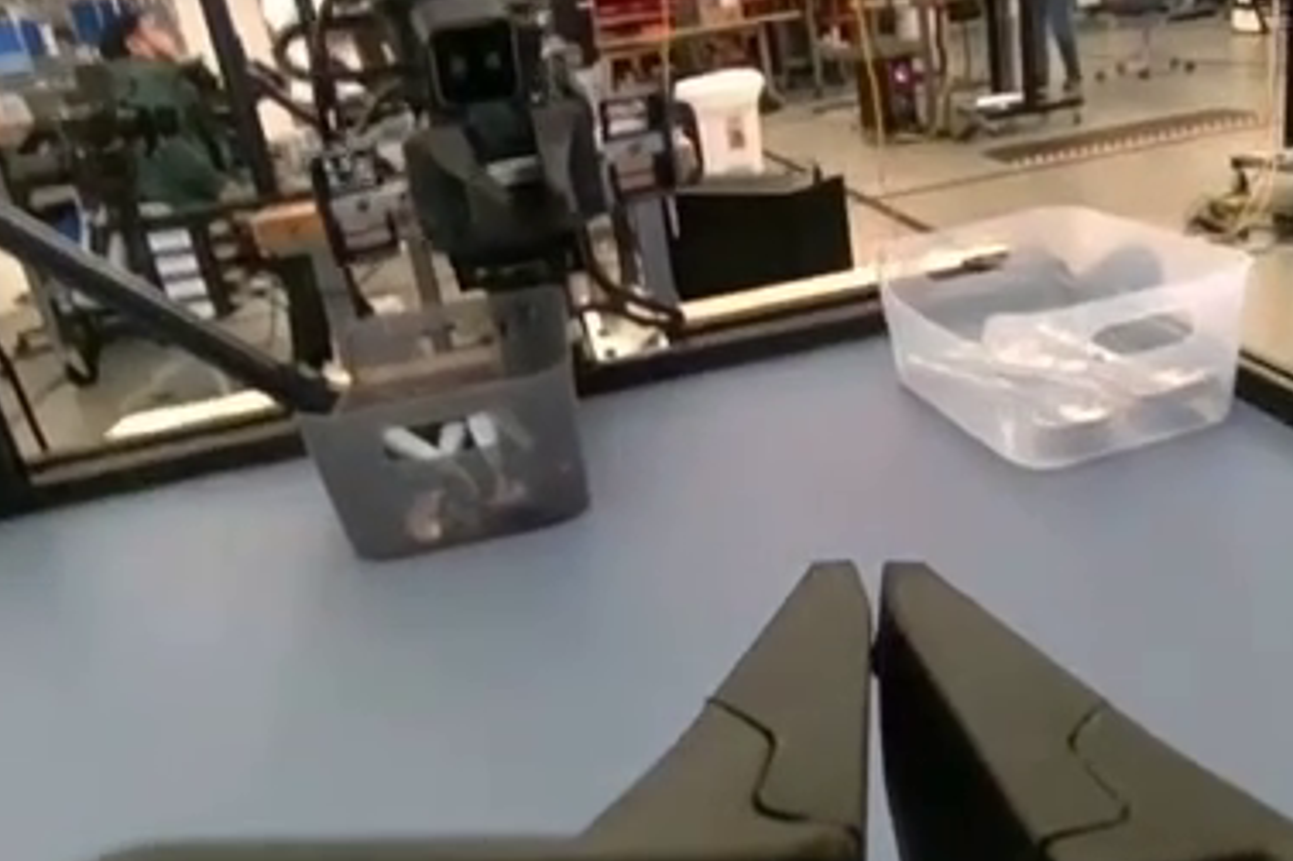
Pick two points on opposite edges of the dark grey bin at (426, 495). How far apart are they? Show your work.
Actual size ≈ 12.7 cm
Edges: (310, 451), (573, 404)
Size in the image = √((573 - 310)² + (451 - 404)²) = 267 px
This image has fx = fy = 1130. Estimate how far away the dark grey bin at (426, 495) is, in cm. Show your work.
Depth = focal length × actual size / size in the image = 1130 × 12.7 / 267 = 53.7 cm
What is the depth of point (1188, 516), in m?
0.487
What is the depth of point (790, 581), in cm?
48.8
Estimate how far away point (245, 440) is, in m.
0.720
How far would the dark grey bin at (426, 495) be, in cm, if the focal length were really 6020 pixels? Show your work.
Depth = focal length × actual size / size in the image = 6020 × 12.7 / 267 = 286.3 cm
